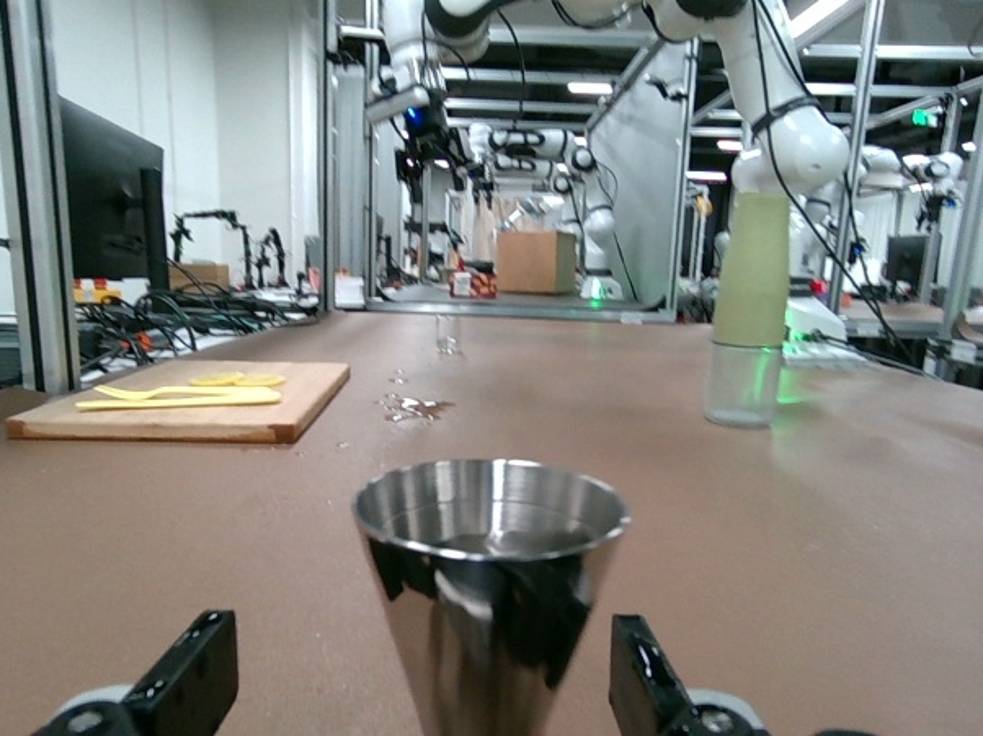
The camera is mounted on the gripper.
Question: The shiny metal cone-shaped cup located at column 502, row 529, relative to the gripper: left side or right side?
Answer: right

